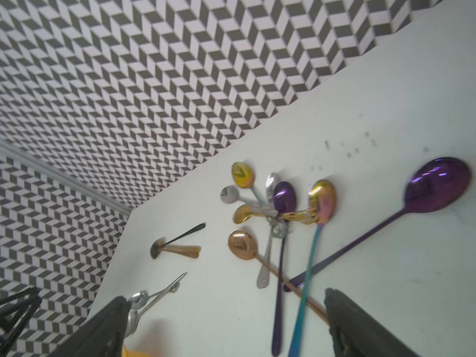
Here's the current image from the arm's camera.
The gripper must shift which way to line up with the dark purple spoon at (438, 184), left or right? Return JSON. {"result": "right"}
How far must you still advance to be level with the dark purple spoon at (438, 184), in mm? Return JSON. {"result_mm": 105}
